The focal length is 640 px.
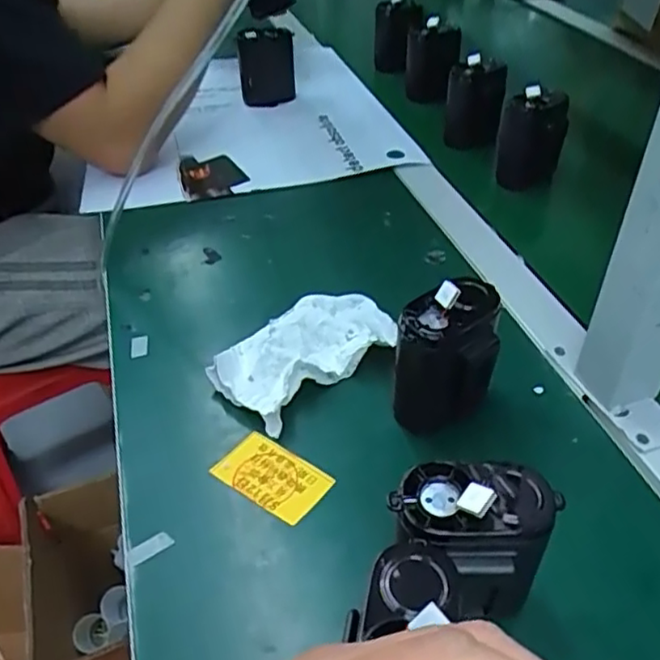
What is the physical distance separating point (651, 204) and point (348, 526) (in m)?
0.237

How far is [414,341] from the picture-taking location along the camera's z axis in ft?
1.172

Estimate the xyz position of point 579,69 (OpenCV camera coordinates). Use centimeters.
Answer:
(48.9, -51.0, 126.2)

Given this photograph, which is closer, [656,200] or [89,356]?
[656,200]

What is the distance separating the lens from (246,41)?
72.4cm

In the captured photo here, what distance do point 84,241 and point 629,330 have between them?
578 millimetres

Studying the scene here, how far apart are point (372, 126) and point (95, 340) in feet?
1.464

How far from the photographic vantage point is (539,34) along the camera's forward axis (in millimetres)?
1255

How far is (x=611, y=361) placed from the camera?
39.2cm

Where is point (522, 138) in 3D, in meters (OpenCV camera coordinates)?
(0.184, -0.183, 0.616)

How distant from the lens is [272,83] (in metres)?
0.768

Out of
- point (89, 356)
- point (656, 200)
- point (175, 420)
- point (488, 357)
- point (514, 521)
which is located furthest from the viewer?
point (89, 356)

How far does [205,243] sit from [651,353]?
1.211 feet

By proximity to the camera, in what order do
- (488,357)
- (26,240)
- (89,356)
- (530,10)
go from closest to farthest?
(488,357) < (26,240) < (89,356) < (530,10)

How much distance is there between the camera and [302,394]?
42.6cm

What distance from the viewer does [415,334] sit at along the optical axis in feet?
1.173

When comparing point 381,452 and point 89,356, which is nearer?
point 381,452

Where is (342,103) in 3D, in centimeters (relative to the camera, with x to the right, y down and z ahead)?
(1.6, -28.3, 80.3)

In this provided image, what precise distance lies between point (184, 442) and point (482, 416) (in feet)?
0.636

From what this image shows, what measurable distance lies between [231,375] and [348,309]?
0.103 metres

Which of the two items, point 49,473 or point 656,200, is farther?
point 49,473

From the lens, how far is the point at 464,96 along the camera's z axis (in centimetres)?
66.7

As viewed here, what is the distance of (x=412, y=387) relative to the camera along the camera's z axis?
38.2 centimetres
